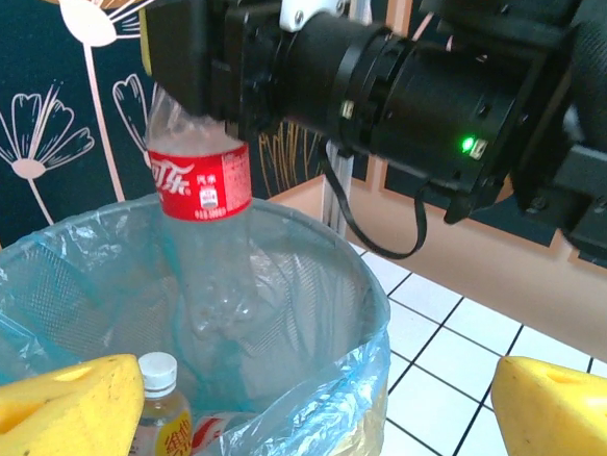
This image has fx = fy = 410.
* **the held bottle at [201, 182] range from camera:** 25.4 cm
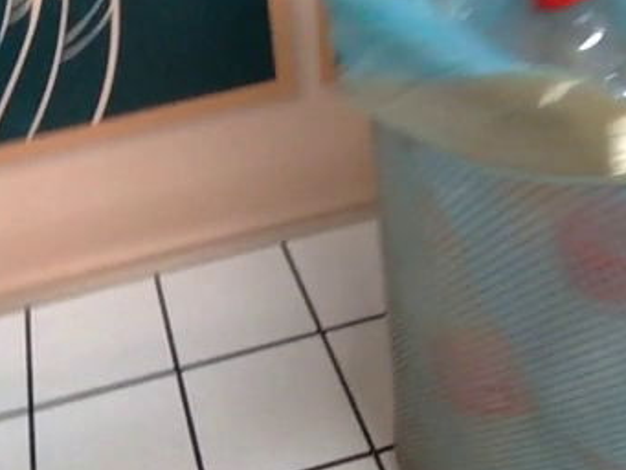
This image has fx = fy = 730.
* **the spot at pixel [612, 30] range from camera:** 35.4 cm
